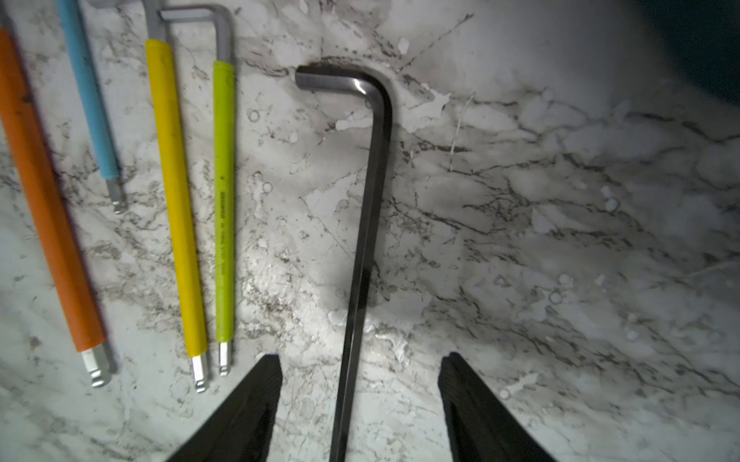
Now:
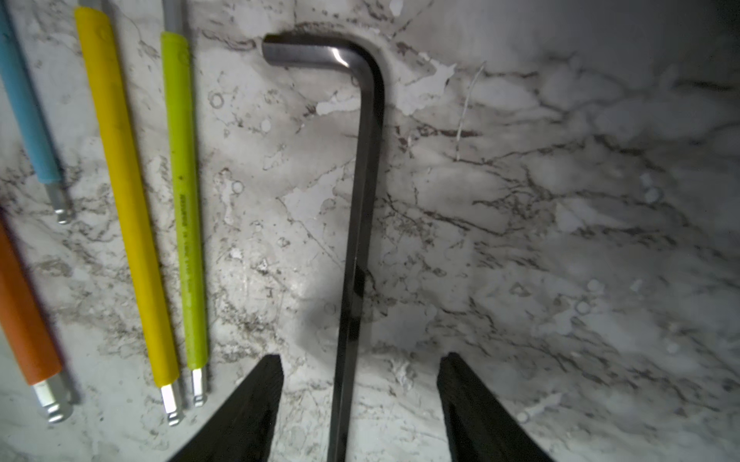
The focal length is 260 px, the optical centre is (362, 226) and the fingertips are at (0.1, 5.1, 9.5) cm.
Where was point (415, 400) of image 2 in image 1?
[411, 376]
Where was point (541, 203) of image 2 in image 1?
[520, 208]
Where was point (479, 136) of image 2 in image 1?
[469, 152]
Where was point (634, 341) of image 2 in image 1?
[599, 328]
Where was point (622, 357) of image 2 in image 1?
[589, 342]
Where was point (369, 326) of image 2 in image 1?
[374, 310]
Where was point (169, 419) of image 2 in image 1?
[196, 387]
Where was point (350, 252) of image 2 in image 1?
[360, 245]
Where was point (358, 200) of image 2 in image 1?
[368, 201]
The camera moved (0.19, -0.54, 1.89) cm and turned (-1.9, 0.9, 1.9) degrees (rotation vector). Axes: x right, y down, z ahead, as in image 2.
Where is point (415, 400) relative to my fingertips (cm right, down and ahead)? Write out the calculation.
Match in image 1: (411, 376)
Lens distortion: small
Without the rotation = (411, 376) rotated by (1.9, -0.9, -1.9) degrees = (411, 363)
Disparity in y = 363 − 400 = -37 px
Pixels from centre = 363 − 226 = 137 px
Depth = (focal length × move down − pixels from centre × move ahead) ÷ disparity = (260 × (-0.54) − 137 × 1.89) ÷ (-37) = (-140.4 − 258.93) ÷ (-37) = -399.33 ÷ (-37) = 10.8 cm
Right of the camera ≈ 2.2 cm
Down from the camera ≈ 6.8 cm
From the fingertips = (right, down, depth) − fingertips = (2.2, 6.8, 10.8) − (0.1, 5.1, 9.5) = (2.1, 1.7, 1.3) cm
Between the fingers? no
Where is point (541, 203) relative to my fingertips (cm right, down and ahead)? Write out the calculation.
Match in image 1: (520, 208)
Lens distortion: small
Without the rotation = (520, 208) rotated by (1.9, -0.9, -1.9) degrees = (514, 194)
Disparity in x = 514 − 541 = -27 px
Pixels from centre = 514 − 362 = 152 px
Depth = (focal length × move right − pixels from centre × move ahead) ÷ disparity = (260 × 0.19 − 152 × 1.89) ÷ (-27) = (49.4 − 287.28) ÷ (-27) = -237.88 ÷ (-27) = 8.8 cm
Right of the camera = (x − centre x) × depth ÷ focal length = (541 − 362) × 8.8 ÷ 260 = 6.1 cm
Down from the camera = (y − centre y) × depth ÷ focal length = (203 − 226) × 8.8 ÷ 260 = -0.8 cm
From the fingertips = (right, down, depth) − fingertips = (6.1, -0.8, 8.8) − (0.1, 5.1, 9.5) = (6.0, -5.9, -0.7) cm
Between the fingers? no
